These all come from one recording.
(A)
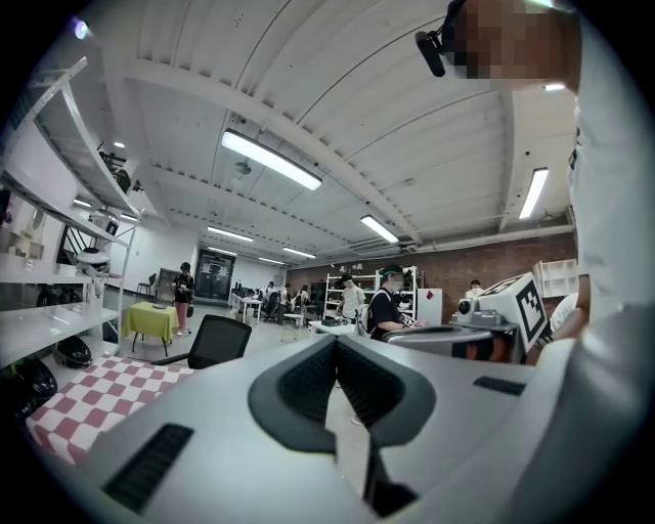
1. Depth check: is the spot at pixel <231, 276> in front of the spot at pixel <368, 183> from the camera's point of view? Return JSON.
{"answer": false}
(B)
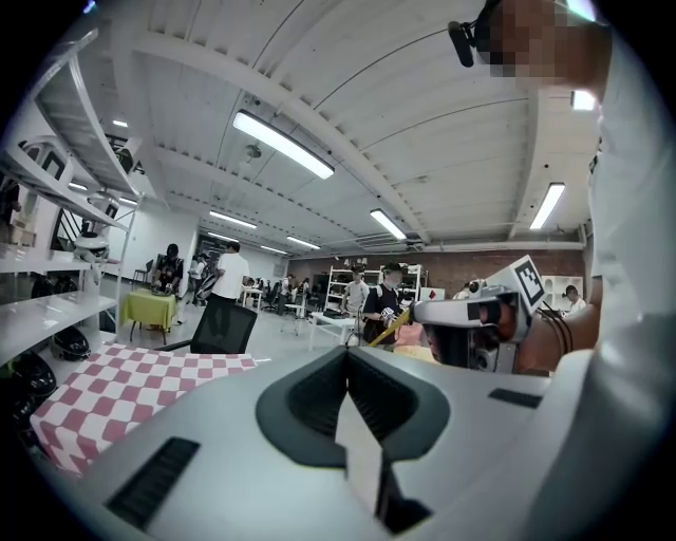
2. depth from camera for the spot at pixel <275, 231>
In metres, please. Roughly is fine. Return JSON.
{"answer_m": 4.9}
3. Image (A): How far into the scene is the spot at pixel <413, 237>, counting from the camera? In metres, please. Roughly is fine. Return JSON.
{"answer_m": 3.4}
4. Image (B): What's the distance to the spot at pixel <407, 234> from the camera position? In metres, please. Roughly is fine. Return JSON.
{"answer_m": 3.8}
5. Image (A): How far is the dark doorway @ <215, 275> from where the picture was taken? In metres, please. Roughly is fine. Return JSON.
{"answer_m": 4.8}
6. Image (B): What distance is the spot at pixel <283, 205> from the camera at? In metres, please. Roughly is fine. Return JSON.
{"answer_m": 3.3}
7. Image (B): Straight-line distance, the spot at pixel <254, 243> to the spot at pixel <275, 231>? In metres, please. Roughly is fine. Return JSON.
{"answer_m": 1.0}
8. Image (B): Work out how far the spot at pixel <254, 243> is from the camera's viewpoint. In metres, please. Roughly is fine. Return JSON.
{"answer_m": 5.1}
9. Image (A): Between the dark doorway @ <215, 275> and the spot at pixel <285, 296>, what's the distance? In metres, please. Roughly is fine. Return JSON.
{"answer_m": 2.8}
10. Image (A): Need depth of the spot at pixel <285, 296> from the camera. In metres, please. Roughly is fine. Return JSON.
{"answer_m": 4.6}
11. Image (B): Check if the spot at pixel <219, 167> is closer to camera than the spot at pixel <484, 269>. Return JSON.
{"answer": true}
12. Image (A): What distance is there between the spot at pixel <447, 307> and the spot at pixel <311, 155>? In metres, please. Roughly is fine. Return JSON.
{"answer_m": 4.0}
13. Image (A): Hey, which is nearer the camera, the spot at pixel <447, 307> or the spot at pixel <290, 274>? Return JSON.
{"answer": "spot at pixel <447, 307>"}
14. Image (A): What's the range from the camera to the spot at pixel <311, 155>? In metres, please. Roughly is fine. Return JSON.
{"answer_m": 1.5}
